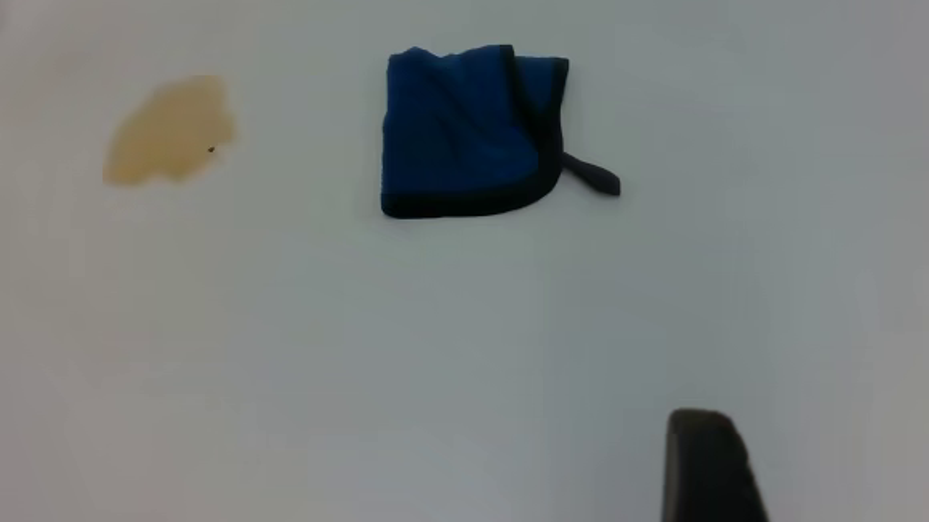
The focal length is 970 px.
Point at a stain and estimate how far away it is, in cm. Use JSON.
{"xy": [172, 135], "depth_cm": 59.8}
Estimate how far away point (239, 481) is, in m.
0.47
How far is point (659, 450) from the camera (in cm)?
46.8
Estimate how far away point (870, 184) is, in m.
0.55
